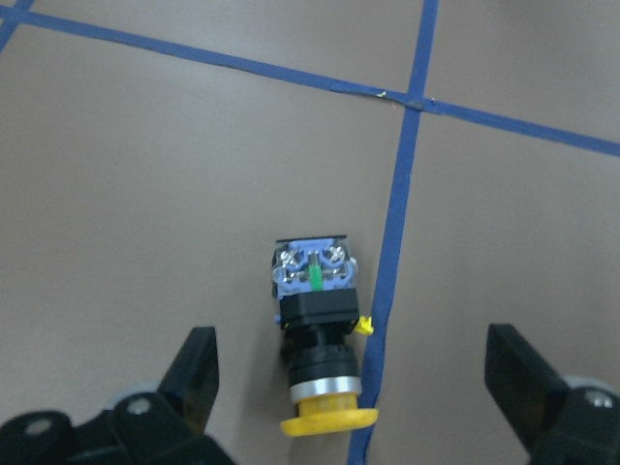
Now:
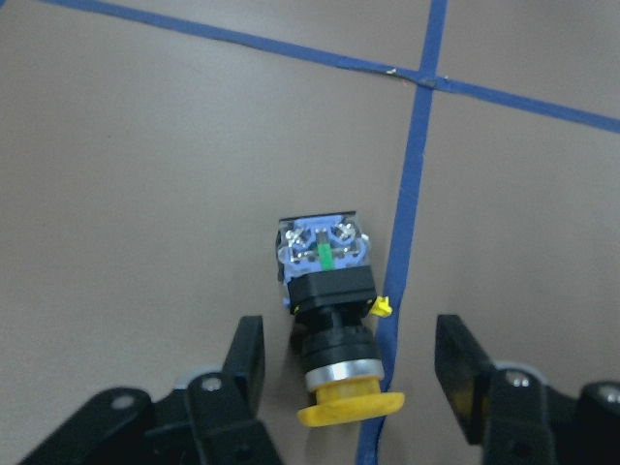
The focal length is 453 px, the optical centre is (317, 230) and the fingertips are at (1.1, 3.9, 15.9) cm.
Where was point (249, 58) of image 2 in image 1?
[247, 83]
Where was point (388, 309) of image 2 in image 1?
[370, 329]
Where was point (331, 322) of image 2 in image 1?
[316, 340]
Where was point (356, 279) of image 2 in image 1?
[341, 301]
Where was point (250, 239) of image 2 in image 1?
[247, 258]
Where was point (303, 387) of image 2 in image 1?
[287, 399]
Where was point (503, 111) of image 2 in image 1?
[486, 132]
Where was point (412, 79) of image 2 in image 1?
[401, 102]
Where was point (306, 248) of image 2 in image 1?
[299, 268]
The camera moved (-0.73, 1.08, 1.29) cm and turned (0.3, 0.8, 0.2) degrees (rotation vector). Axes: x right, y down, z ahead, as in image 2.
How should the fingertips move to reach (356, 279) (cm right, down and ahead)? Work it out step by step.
Same point in image 1: (341, 301)
Lens distortion: small
Corrected for the turn = (341, 301) rotated by (-0.3, -0.8, -0.2) degrees = (335, 303)
Shift in y = 303 - 279 = 24 px
Pixels from centre = 303 - 230 = 73 px
Depth = (focal length * move down - pixels from centre * move ahead) / shift = (453 * 1.08 - 73 * 1.29) / 24 = (489.24 - 94.17) / 24 = 395.07 / 24 = 16.5 cm
Right of the camera = (x - centre x) * depth / focal length = (356 - 317) * 16.5 / 453 = 1.4 cm
Down from the camera = (y - centre y) * depth / focal length = (279 - 230) * 16.5 / 453 = 1.8 cm
From the fingertips = (right, down, depth) - fingertips = (1.4, 1.8, 16.5) - (1.1, 3.9, 15.9) = (0.3, -2.1, 0.6) cm
Between the fingers? no
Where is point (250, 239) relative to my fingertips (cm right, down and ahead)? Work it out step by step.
Same point in image 1: (247, 258)
Lens distortion: small
Corrected for the turn = (247, 258) rotated by (-0.3, -0.8, -0.2) degrees = (241, 261)
Shift in y = 261 - 239 = 22 px
Pixels from centre = 261 - 230 = 31 px
Depth = (focal length * move down - pixels from centre * move ahead) / shift = (453 * 1.08 - 31 * 1.29) / 22 = (489.24 - 39.99) / 22 = 449.25 / 22 = 20.4 cm
Right of the camera = (x - centre x) * depth / focal length = (250 - 317) * 20.4 / 453 = -3.0 cm
Down from the camera = (y - centre y) * depth / focal length = (239 - 230) * 20.4 / 453 = 0.4 cm
From the fingertips = (right, down, depth) - fingertips = (-3.0, 0.4, 20.4) - (1.1, 3.9, 15.9) = (-4.1, -3.5, 4.5) cm
Between the fingers? no
